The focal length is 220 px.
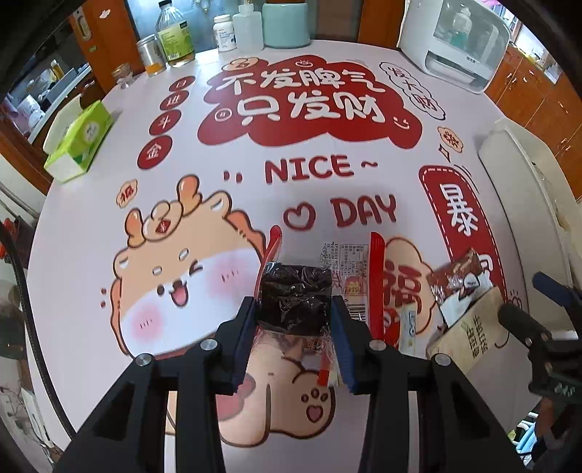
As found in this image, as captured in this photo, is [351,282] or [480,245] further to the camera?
[480,245]

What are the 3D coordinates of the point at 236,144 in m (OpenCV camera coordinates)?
(-0.061, -0.118, 0.236)

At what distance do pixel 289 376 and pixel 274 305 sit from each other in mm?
86

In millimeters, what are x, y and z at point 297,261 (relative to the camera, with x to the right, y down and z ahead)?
(7, 12, 187)

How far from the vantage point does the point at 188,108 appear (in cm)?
27.0

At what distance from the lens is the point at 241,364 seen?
7.6cm

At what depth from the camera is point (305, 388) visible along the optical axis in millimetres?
151

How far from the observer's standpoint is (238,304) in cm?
17.5

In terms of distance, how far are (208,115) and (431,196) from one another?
30.5cm

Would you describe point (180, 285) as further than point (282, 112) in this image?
No

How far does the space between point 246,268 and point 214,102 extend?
261mm

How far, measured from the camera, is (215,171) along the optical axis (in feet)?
0.73

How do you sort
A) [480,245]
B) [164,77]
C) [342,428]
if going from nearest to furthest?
[342,428], [480,245], [164,77]

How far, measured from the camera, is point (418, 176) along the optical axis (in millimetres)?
222

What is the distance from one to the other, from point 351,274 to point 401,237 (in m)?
0.10

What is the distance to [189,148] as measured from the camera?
0.24 meters

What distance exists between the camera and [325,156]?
0.748ft

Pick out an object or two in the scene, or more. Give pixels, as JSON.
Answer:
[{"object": "teal canister", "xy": [286, 24]}, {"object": "green tissue box", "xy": [78, 142]}, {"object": "white appliance", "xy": [451, 39]}]
